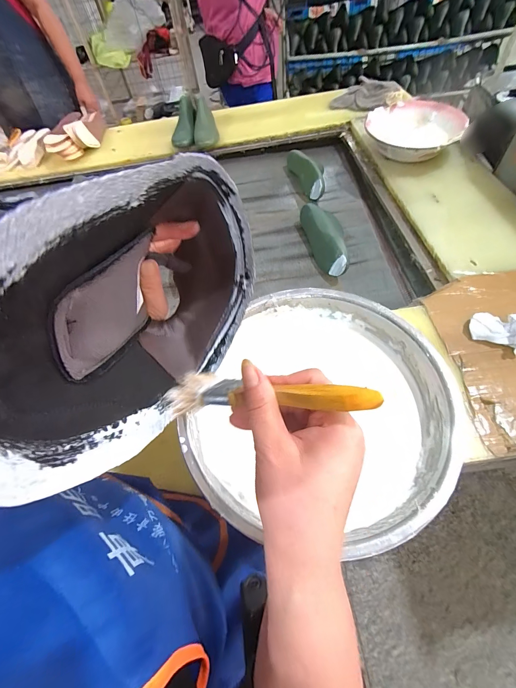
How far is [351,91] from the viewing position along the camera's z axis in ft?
3.35

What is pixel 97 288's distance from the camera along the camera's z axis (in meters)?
0.15

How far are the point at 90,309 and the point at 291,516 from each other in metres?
0.15

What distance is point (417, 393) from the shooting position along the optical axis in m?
0.40

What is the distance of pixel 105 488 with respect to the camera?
30.2 cm

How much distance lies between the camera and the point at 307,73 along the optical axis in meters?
1.55

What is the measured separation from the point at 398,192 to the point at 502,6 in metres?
1.41

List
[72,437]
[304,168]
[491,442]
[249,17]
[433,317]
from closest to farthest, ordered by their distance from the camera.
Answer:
[72,437]
[491,442]
[433,317]
[304,168]
[249,17]

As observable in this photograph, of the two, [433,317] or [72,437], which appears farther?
[433,317]

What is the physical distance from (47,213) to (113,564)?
0.21m

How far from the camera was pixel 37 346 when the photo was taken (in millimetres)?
129

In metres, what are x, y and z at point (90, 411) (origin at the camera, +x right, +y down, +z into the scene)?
(-0.092, 0.037, 0.159)

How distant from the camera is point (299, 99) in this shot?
108.2cm

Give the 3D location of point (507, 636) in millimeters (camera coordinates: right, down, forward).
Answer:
(748, 878, 871)

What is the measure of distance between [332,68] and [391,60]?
0.928 ft

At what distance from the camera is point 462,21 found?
1327mm

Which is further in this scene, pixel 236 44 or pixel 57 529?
pixel 236 44

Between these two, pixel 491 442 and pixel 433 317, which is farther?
pixel 433 317

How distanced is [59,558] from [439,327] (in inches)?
22.70

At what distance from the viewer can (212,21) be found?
3.469 ft

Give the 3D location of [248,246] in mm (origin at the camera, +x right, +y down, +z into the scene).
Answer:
(-8, -83, 248)

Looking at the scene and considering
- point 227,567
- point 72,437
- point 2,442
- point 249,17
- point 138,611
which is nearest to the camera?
point 2,442

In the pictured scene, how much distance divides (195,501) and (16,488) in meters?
0.30
